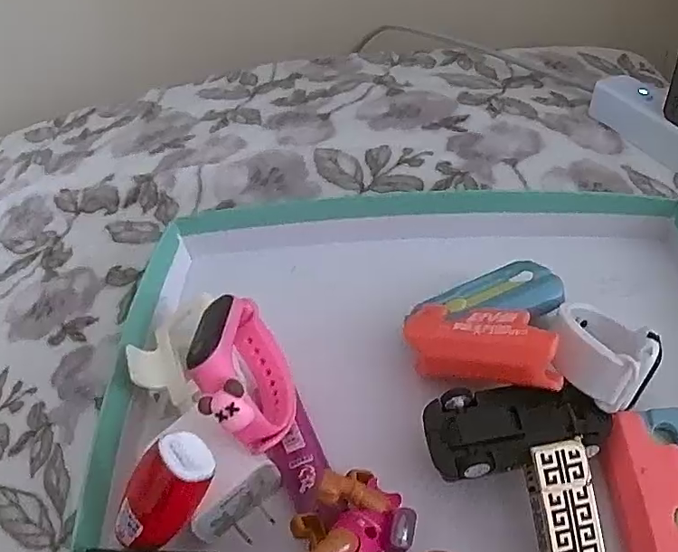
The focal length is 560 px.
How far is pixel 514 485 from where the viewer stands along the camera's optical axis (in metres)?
0.205

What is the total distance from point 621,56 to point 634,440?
1.443ft

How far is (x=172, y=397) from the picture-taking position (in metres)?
0.235

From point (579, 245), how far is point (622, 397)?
0.124 m

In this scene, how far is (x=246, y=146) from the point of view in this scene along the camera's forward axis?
1.360 feet

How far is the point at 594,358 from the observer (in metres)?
0.195

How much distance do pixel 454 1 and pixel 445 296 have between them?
0.384 meters

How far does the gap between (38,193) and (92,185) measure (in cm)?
6.1

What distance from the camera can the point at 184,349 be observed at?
0.250 metres

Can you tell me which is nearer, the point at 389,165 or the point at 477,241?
the point at 477,241

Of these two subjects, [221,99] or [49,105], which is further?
[49,105]

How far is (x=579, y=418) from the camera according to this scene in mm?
200

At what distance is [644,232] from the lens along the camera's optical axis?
0.954 feet

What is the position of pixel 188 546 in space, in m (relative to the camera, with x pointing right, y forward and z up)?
(-0.066, 0.208, -0.110)

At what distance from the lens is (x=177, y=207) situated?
0.375m

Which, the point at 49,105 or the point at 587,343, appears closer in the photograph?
the point at 587,343

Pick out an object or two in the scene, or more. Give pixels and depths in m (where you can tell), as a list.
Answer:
- black toy car (507, 431): 0.195 m
- pink watch (245, 372)
- red bottle (164, 490): 0.171 m

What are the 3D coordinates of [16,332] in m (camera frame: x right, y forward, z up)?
(-0.212, 0.322, -0.026)
